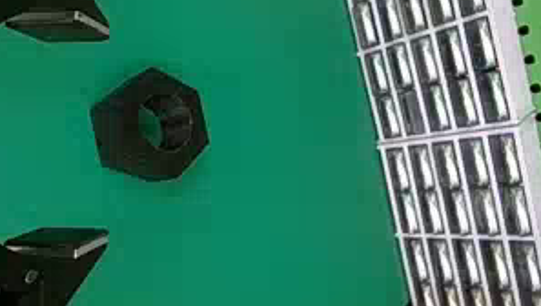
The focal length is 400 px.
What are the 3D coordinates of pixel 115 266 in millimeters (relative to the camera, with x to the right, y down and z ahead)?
(-132, 97, 343)

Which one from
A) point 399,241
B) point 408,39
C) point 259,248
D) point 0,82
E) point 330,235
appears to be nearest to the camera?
point 0,82

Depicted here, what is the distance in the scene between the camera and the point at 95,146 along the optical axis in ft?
1.120

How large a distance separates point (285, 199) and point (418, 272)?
34.0cm

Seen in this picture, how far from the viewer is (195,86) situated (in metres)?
0.423

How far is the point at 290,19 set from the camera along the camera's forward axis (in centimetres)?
55.8

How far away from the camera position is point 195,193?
16.10 inches

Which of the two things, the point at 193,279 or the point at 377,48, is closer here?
the point at 193,279

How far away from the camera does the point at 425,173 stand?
64.6 centimetres

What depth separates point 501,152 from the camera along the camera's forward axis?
568 mm

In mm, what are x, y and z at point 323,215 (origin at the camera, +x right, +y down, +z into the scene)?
(75, 88, 559)

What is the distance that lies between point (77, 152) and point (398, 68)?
502 mm

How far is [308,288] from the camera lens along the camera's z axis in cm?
51.9

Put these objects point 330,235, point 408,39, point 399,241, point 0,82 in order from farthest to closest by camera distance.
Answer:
point 399,241 → point 408,39 → point 330,235 → point 0,82

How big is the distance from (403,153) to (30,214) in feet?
1.794

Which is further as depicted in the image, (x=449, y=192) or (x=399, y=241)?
(x=399, y=241)

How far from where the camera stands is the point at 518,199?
22.15 inches

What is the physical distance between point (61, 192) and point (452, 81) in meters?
0.540

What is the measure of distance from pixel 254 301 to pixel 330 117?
28.9 cm

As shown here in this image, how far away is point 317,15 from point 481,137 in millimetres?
310

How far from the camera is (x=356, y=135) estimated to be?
648 millimetres

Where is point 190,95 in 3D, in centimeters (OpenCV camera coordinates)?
(-7.3, -5.3, 35.9)

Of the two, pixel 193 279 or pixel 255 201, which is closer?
pixel 193 279
